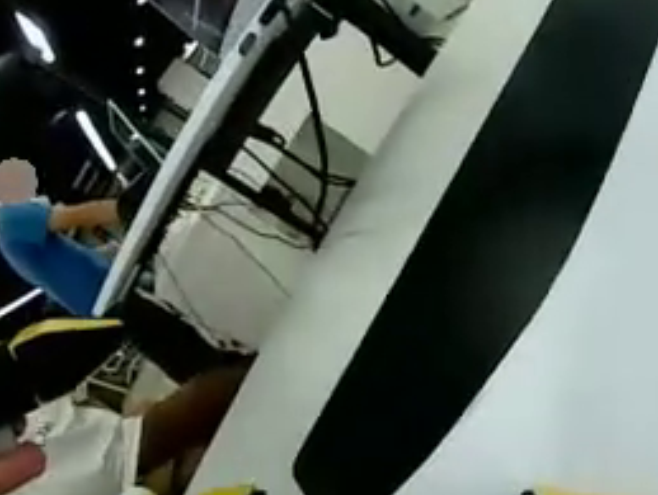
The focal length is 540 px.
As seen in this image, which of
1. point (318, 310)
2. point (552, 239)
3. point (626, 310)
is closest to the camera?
point (626, 310)

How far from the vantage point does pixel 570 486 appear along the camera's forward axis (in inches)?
4.23

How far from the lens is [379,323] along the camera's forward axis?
248 millimetres

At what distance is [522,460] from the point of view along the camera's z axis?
0.414 ft

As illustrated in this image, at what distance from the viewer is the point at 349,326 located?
278mm

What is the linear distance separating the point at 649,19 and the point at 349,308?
21.0 cm

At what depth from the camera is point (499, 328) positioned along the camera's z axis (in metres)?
0.170

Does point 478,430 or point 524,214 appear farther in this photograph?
point 524,214

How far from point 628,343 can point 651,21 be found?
0.151 meters

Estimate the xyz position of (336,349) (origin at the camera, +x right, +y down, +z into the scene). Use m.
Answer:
(0.004, 0.053, 0.277)

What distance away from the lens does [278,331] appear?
0.384m

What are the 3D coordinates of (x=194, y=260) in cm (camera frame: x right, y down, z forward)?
(-43.3, 3.9, 168.8)

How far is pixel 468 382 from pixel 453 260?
0.217 ft

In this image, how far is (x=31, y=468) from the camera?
0.592 ft

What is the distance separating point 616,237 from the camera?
0.142 meters

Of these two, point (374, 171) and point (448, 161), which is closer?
point (448, 161)

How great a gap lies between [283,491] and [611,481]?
0.175 metres

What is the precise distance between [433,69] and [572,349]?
33.7cm

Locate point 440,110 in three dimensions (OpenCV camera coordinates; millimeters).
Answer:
(73, -92, 346)

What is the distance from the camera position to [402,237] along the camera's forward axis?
0.283m

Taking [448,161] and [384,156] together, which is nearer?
[448,161]

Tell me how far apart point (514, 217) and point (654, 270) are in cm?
8.0

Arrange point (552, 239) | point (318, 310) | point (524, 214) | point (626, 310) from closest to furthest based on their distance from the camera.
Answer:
point (626, 310) < point (552, 239) < point (524, 214) < point (318, 310)
